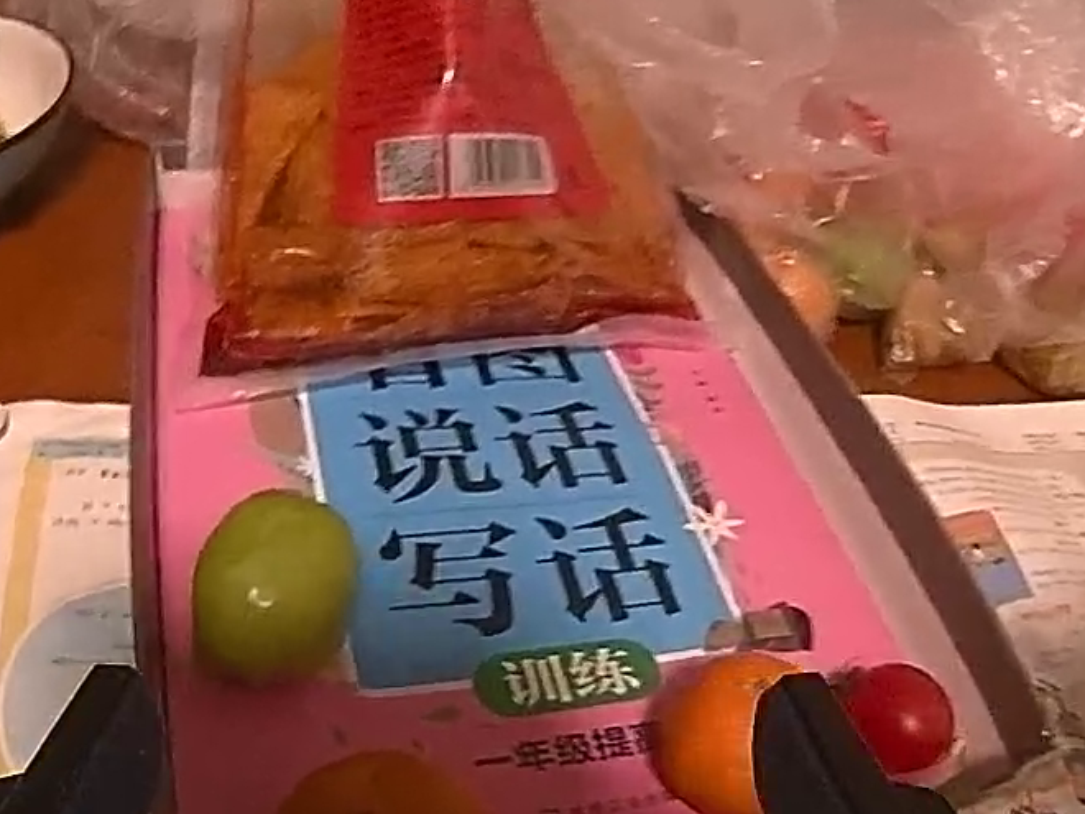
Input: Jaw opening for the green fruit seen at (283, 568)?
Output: Somewhere near 1.5 inches.
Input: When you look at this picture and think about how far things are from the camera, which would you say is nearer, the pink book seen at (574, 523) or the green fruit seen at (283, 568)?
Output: The green fruit sits closer.
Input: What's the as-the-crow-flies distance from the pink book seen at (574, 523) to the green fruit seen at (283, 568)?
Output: About 4.0 inches apart.
